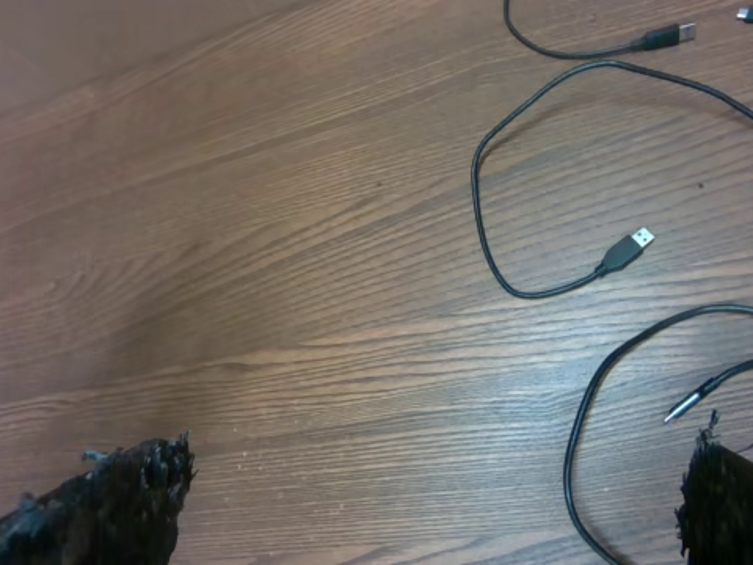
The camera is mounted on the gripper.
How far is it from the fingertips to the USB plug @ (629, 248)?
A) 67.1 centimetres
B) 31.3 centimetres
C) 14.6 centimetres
B) 31.3 centimetres
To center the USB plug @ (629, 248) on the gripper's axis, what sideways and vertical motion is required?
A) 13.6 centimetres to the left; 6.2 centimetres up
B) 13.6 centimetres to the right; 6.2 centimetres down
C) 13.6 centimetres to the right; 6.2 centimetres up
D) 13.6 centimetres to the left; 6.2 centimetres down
B) 13.6 centimetres to the right; 6.2 centimetres down
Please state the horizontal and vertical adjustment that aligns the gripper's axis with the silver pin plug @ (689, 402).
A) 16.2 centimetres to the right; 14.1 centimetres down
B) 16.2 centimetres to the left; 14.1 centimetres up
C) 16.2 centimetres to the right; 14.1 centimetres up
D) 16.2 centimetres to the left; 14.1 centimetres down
A) 16.2 centimetres to the right; 14.1 centimetres down
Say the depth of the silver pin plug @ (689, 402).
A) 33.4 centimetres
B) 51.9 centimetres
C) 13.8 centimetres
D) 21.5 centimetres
A) 33.4 centimetres
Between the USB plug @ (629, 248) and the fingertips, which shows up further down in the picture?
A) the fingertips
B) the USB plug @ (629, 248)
A) the fingertips
